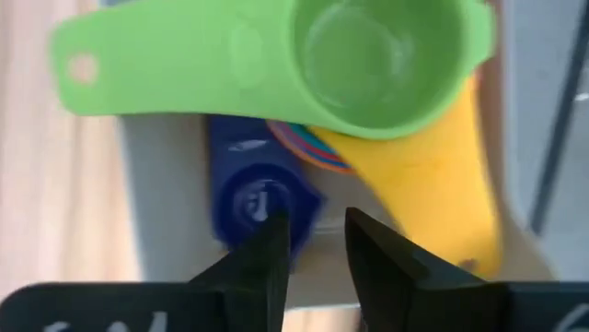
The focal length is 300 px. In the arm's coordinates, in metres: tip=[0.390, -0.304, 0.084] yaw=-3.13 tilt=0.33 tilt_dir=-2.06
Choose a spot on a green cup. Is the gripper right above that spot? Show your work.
Green cup: pixel (377, 60)
Spot straight below the gripper: (286, 185)
Error right in the image ≈ 0.024 m
Error up in the image ≈ 0.059 m
Image right, in the arm's axes = (cos(yaw), sin(yaw)) = (cos(-3.13), sin(-3.13)) = (-1.000, -0.012)
Image up, in the arm's axes = (-sin(yaw), cos(yaw)) = (0.012, -1.000)
Move = error right × image right + error up × image up = 0.024 × (-1.000, -0.012) + 0.059 × (0.012, -1.000) = (-0.023, -0.059) m
Target = tip + move = (0.390, -0.304) + (-0.023, -0.059) = (0.367, -0.363) m
Length of the move = √((-0.023)² + (-0.059)²) = 0.063 m
Lined up (within 0.02 m)? 0.063 ≥ 0.02, so no
